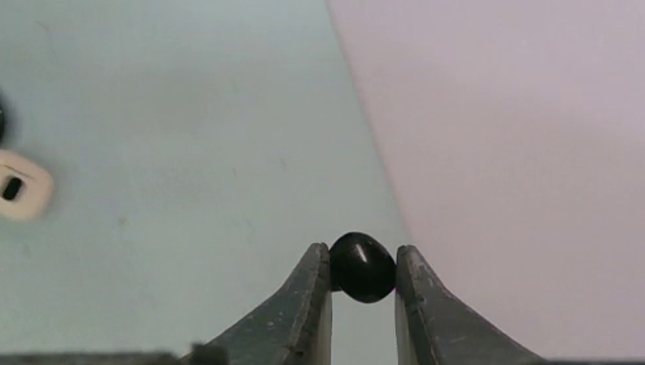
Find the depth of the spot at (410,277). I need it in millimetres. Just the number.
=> 116
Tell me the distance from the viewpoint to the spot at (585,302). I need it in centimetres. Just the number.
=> 61.4
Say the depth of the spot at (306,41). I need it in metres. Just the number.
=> 0.734
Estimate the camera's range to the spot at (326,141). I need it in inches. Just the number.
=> 27.7
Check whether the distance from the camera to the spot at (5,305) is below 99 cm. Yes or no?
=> Yes.
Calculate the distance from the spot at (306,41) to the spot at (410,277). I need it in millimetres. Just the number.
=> 651
